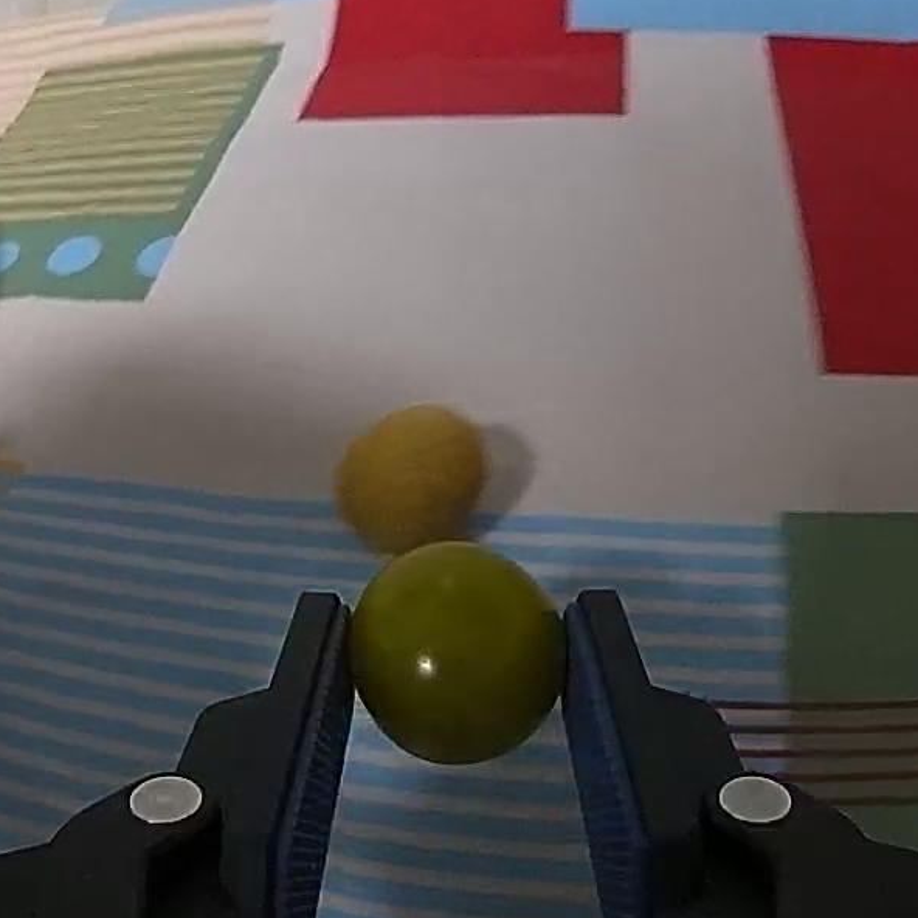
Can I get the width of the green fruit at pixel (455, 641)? around 0.027 m
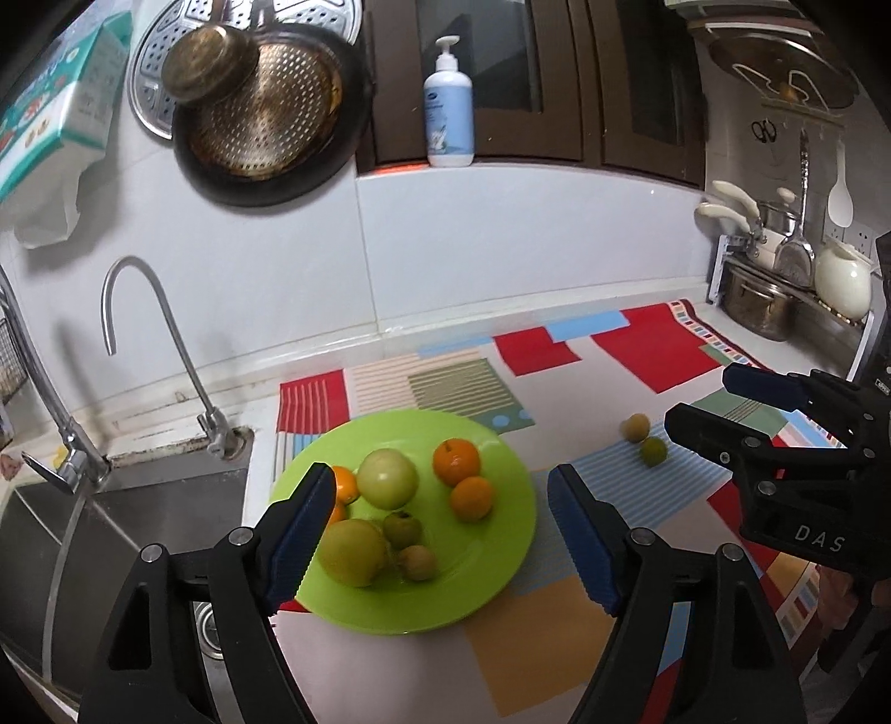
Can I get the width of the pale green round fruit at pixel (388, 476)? around 0.048 m
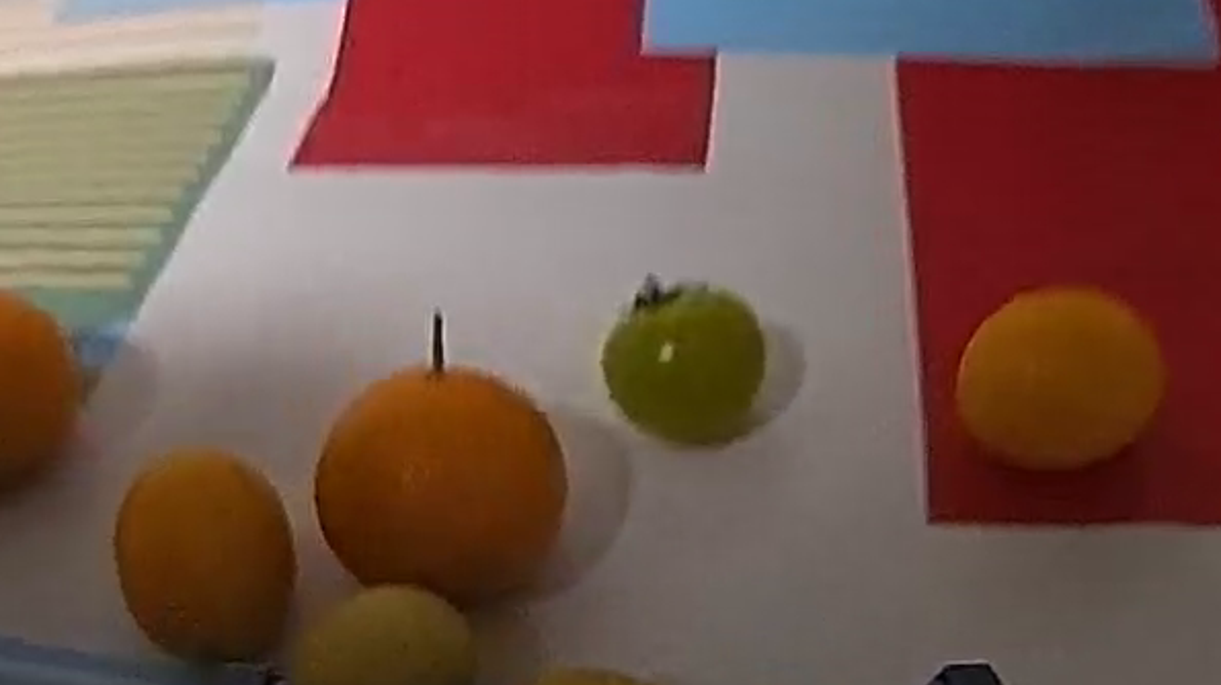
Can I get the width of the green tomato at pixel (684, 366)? around 0.028 m
